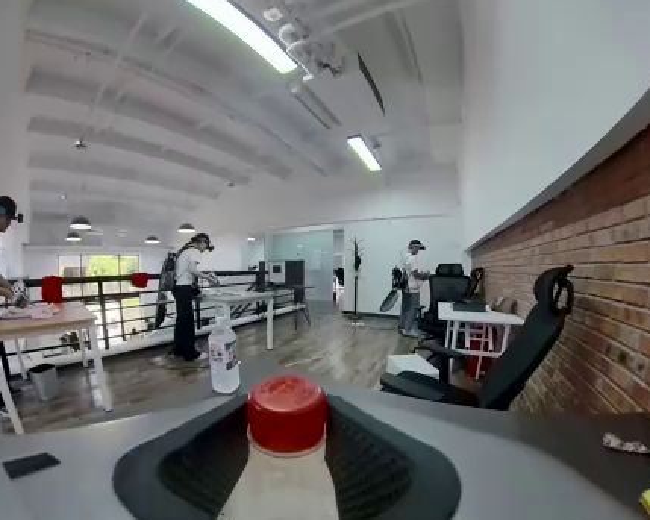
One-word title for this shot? Workspace
Depth reading at the surface at <449, 440>? Answer in a sentence. Measured from the camera, the surface at <449, 440> is 1.1 ft away.
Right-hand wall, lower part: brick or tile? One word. Brick
Could you check if the surface at <453, 135> is closer to the camera than 30 ft? (yes/no) yes
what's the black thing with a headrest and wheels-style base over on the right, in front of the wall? an office chair
Figure out whether the surface at <356, 353> or the surface at <318, 72> is nearer the camera. Answer in a sentence. Measured from the camera, the closer of the surface at <318, 72> and the surface at <356, 353> is the surface at <318, 72>.
Between the surface at <399, 162> and the red cap at <288, 422>, what's closest to the camera? Answer in a sentence. In the comparison between the surface at <399, 162> and the red cap at <288, 422>, the closer to the camera is the red cap at <288, 422>.
